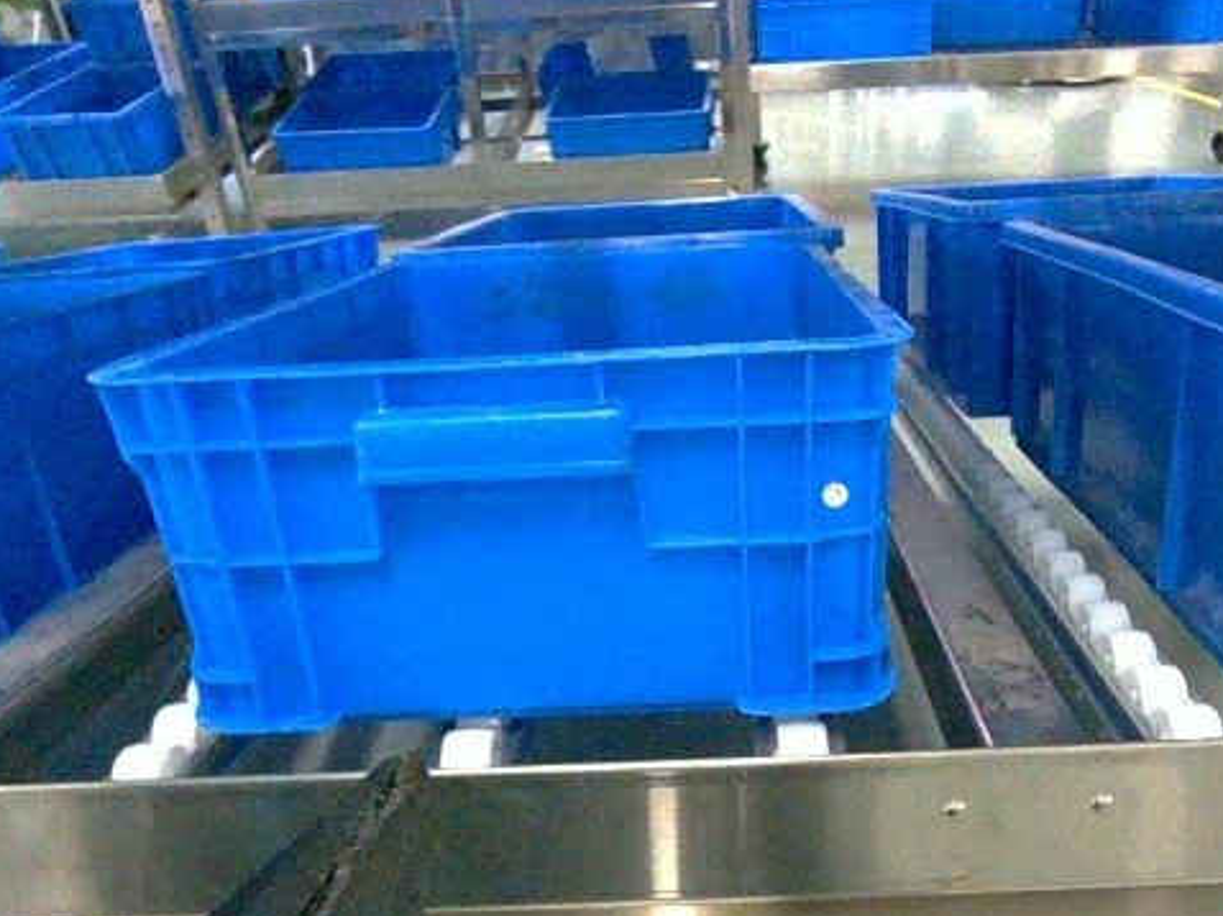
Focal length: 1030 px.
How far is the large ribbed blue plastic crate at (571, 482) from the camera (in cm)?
40.6
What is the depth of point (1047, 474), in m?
0.79
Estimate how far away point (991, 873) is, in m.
0.42
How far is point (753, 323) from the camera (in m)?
0.79
